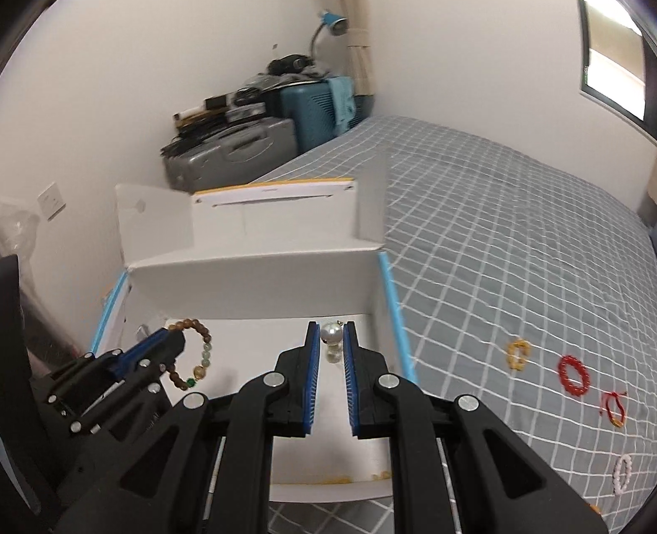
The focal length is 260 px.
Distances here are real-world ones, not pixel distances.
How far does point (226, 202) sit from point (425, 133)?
850 mm

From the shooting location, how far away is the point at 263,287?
0.301 meters

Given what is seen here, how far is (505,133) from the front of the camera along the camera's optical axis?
2.583ft

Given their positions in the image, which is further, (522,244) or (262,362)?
(522,244)

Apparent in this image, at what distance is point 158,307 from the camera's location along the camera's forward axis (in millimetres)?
326

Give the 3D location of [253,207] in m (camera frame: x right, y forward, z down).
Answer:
(-0.145, 0.475, -0.114)

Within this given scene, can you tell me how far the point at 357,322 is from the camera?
33.9 centimetres

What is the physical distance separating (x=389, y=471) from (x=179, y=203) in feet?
1.738

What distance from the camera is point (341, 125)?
959 mm

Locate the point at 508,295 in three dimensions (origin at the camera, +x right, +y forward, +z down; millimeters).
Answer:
(308, 364, 49)

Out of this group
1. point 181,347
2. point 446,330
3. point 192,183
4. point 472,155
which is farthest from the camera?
point 472,155

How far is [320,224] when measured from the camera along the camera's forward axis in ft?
1.586

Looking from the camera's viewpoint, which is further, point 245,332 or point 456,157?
point 456,157

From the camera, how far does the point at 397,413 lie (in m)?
0.061

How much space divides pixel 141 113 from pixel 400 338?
953 mm

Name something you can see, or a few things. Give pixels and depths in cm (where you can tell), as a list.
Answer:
- red cord bracelet (614, 409)
- yellow bracelet (518, 353)
- grey checked bedspread (516, 246): 46.4 cm
- red bead bracelet (574, 376)
- pink bead bracelet (622, 472)

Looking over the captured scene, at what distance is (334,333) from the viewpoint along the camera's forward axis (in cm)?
12.5
